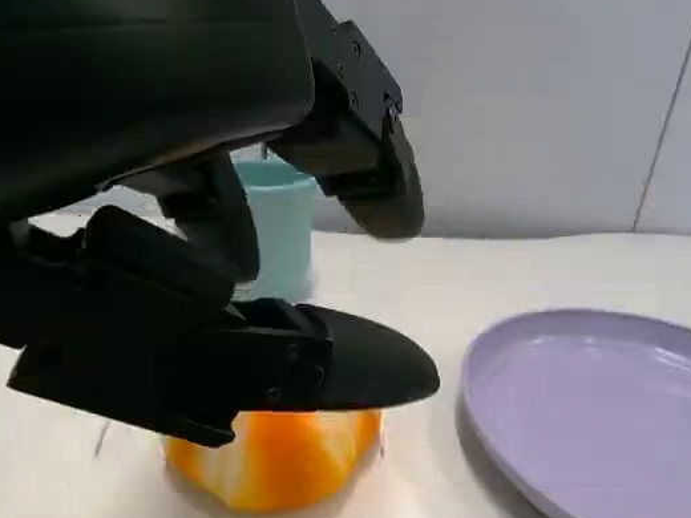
Prompt: What's the depth to the mug at pixel (282, 229)?
Response: 13.9 inches

Prompt: What's the camera's distance to the plate at pixel (607, 423)?
Response: 11.2 inches

Prompt: Camera-to-bread at pixel (277, 462) range?
Response: 8.5 inches

Prompt: Depth estimate for the point at (573, 446), please.
Response: 10.5 inches

Prompt: The point at (408, 102) — depth?
Response: 20.8 inches

Prompt: need distance the mug at pixel (282, 229) to the point at (573, 446)
Response: 8.4 inches

